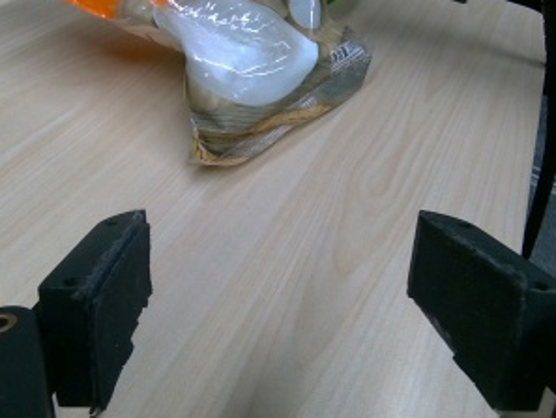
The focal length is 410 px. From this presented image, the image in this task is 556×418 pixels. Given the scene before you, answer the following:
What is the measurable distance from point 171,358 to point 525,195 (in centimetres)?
19.3

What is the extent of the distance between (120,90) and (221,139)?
0.08 meters

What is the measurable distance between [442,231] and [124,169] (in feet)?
0.48

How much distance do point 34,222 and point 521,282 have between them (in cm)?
16.9

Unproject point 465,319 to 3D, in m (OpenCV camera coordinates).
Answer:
(0.037, 0.022, 0.084)

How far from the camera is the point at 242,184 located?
19.4 centimetres

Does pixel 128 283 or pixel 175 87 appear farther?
pixel 175 87

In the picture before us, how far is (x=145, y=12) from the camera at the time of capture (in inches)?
7.53

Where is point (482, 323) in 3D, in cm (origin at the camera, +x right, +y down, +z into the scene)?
(3.8, 2.2, 7.9)

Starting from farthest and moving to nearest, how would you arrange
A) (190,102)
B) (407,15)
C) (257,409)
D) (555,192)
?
(555,192) > (407,15) > (190,102) > (257,409)

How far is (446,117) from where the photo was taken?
0.25 m

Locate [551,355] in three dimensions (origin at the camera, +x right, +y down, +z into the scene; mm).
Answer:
(46, 25, 73)

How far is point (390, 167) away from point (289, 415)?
0.13 meters

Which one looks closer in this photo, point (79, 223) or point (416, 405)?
point (416, 405)

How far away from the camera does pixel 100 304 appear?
6.7 centimetres

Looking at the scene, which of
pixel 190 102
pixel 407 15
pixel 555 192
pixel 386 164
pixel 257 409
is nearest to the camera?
pixel 257 409

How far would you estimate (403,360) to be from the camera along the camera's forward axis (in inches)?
6.05

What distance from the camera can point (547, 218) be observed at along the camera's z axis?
1.06 m

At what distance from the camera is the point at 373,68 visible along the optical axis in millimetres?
276

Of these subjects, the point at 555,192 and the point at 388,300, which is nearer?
the point at 388,300

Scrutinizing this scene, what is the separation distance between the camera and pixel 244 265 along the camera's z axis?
0.547 ft

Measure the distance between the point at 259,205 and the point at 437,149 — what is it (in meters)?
0.11

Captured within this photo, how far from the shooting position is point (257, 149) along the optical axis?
206 millimetres
